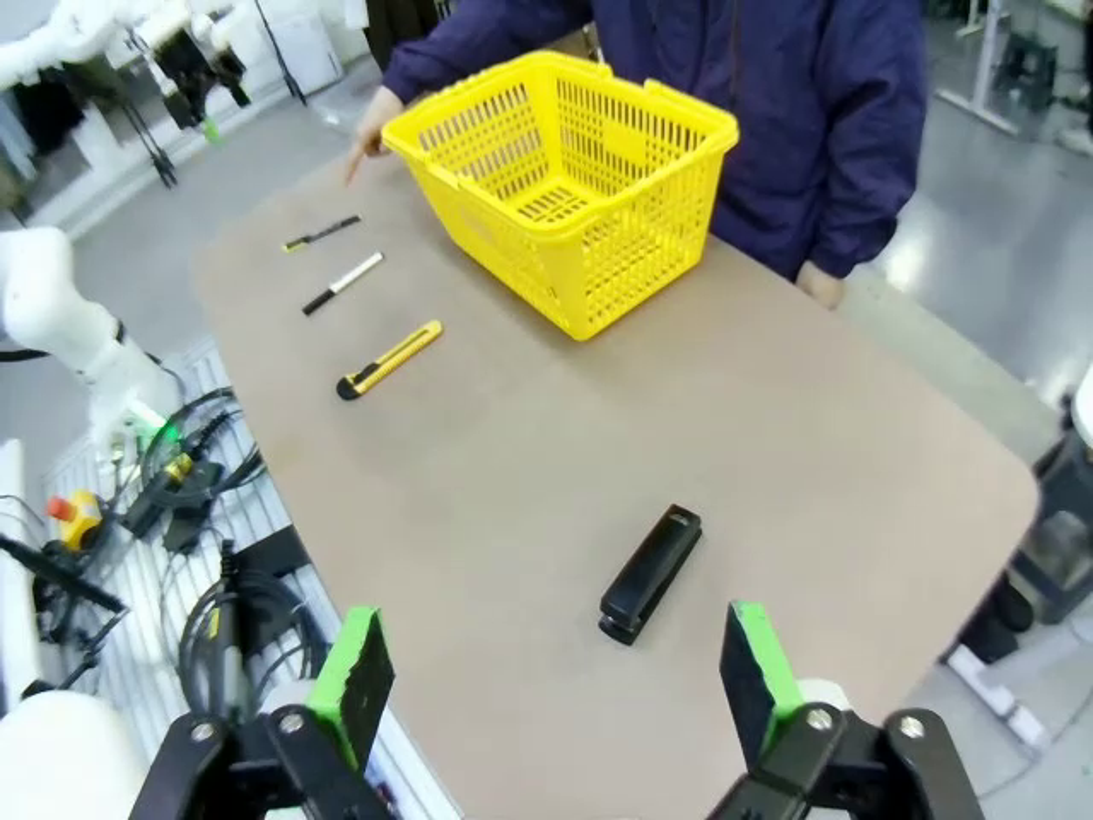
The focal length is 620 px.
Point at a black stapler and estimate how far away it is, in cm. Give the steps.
Location: (649, 573)
Opposite edges: (608, 633), (690, 511)
Apparent span = √((690 - 608)² + (633 - 511)²) = 147 px
Physical span ≈ 12.0 cm
Depth = focal length · physical span / apparent span = 620 · 12.0 / 147 = 50.6 cm
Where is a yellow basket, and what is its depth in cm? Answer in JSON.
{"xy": [641, 257], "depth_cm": 60.8}
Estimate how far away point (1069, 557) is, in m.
1.222
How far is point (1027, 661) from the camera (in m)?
1.101
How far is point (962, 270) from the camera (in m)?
1.795
